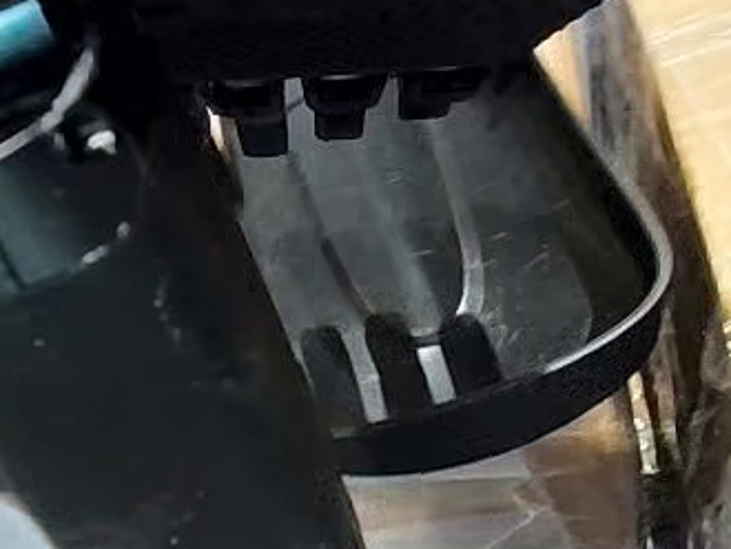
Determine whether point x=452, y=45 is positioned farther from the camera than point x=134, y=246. Yes.
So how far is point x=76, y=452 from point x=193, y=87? About 4.7 cm.
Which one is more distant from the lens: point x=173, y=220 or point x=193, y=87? Point x=193, y=87.
